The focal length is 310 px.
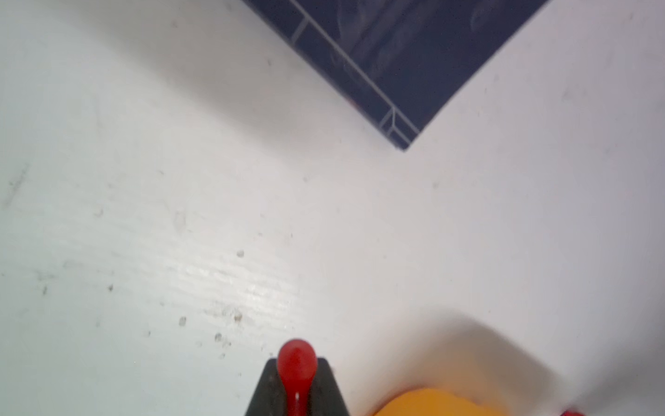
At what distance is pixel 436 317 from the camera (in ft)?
0.736

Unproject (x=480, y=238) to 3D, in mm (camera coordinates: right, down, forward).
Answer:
(90, 17, 205)

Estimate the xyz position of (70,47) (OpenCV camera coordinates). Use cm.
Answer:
(-8.4, -4.8, 9.0)

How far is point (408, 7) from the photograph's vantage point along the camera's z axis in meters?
0.113

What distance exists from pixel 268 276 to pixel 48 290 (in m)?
0.093

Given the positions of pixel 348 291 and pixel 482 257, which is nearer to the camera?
pixel 348 291

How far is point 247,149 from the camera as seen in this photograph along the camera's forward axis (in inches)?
4.94

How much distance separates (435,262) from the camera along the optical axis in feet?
0.652

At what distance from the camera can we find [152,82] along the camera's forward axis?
10.2 cm

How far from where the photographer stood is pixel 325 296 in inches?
7.00

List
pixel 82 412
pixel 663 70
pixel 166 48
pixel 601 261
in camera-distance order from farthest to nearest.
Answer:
pixel 601 261, pixel 663 70, pixel 82 412, pixel 166 48

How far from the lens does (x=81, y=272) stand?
121 mm

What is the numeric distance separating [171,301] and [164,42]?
106 mm

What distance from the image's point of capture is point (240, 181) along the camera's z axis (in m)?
0.131

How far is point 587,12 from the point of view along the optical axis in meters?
0.160

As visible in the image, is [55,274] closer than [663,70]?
Yes

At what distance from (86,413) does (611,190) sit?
1.127 feet

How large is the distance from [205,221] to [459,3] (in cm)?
12.8

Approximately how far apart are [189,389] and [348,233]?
12.1 cm

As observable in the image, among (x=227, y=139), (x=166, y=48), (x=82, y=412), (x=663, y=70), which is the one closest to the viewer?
(x=166, y=48)

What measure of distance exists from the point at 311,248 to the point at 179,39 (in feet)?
0.338

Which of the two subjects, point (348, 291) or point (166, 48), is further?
point (348, 291)

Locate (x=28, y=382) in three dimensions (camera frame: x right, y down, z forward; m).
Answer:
(-0.141, 0.076, 0.134)
